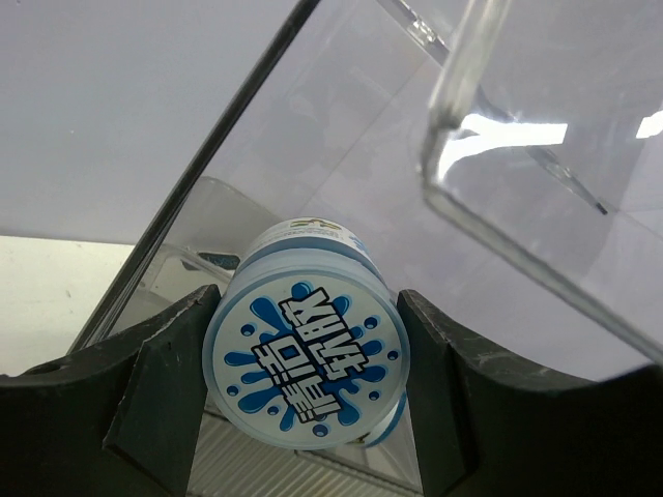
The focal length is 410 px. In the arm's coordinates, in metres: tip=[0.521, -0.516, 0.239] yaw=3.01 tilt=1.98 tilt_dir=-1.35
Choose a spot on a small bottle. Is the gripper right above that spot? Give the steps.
Small bottle: pixel (307, 357)
Going straight down, the gripper lands at: (309, 298)
Gap right in the image ≈ 0.004 m
Gap up in the image ≈ -0.031 m
Image right, in the arm's axes = (cos(yaw), sin(yaw)) = (cos(3.01), sin(3.01)) = (-0.991, 0.131)
Image up, in the arm's axes = (-sin(yaw), cos(yaw)) = (-0.131, -0.991)
Move = gap right · image right + gap up · image up = 0.004 · (-0.991, 0.131) + (-0.031) · (-0.131, -0.991) = (0.000, 0.031) m
Goal = tip + move = (0.521, -0.516) + (0.000, 0.031) = (0.521, -0.485) m
Distance to move = √(0.000² + 0.031²) = 0.031 m
Lined up (within 0.02 m)? 0.031 ≥ 0.02, so no
